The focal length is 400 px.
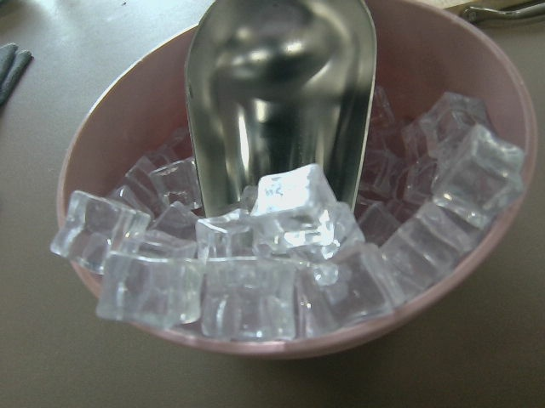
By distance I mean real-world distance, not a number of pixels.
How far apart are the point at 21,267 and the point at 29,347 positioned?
6.4cm

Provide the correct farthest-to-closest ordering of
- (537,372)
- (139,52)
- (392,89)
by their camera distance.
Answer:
(139,52) → (392,89) → (537,372)

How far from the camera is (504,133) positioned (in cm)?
15.2

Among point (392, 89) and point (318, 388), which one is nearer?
point (318, 388)

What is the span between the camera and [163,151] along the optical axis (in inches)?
9.17

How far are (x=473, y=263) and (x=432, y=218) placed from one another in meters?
0.021

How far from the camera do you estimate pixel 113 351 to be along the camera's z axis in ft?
0.762

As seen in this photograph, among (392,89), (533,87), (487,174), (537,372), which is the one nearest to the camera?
(487,174)

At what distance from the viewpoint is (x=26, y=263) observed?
28.4cm

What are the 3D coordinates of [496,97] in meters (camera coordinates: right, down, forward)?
(0.092, -0.045, 0.163)

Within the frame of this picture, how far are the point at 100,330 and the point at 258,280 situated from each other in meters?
0.161

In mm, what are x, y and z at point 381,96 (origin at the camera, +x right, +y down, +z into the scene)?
(64, -65, 233)

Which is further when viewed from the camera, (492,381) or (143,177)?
(143,177)

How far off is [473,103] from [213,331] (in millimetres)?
141

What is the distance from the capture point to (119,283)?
134 millimetres

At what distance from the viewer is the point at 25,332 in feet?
0.826

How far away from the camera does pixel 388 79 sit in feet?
0.745

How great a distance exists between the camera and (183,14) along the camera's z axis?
0.436 metres

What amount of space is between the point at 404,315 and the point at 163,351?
0.521 ft

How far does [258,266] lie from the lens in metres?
0.132

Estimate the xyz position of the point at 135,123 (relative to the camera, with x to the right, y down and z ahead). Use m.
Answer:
(-0.077, -0.046, 0.222)

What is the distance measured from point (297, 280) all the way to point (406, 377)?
113 millimetres

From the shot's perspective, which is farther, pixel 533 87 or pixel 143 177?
pixel 533 87
